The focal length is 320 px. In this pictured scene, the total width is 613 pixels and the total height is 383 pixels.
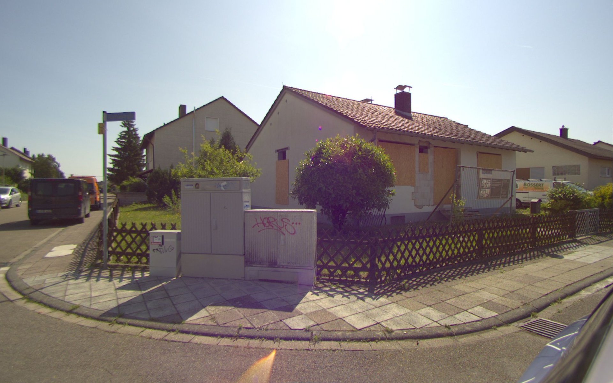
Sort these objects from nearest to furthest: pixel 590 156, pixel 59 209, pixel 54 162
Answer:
pixel 59 209
pixel 590 156
pixel 54 162

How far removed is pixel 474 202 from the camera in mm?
14936

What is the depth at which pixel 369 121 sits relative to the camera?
11.0 m

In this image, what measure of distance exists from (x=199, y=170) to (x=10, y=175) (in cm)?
6036

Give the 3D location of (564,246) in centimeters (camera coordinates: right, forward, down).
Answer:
(670, 809, 144)

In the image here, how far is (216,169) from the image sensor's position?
33.9 feet

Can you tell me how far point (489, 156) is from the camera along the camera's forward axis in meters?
15.6

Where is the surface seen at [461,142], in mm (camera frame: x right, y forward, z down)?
(7231, 14388, -1966)

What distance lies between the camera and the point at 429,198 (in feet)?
43.2

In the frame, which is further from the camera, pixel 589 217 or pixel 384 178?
pixel 589 217

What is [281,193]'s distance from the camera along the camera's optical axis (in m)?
15.4

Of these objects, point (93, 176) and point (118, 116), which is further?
point (93, 176)

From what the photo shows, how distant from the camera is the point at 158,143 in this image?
28388mm

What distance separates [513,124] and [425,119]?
51.2 ft

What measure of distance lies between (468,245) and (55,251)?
9.92 metres

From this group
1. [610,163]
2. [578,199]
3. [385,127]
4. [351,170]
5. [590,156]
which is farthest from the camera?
[610,163]

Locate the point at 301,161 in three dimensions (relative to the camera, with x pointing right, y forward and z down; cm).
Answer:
(-2, 837, -66)

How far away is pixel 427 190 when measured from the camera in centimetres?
1312

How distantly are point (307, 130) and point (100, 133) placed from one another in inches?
342

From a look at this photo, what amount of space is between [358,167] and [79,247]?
24.2ft

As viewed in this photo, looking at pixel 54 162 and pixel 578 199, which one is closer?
pixel 578 199

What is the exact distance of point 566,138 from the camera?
27711mm

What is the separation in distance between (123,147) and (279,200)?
4914cm
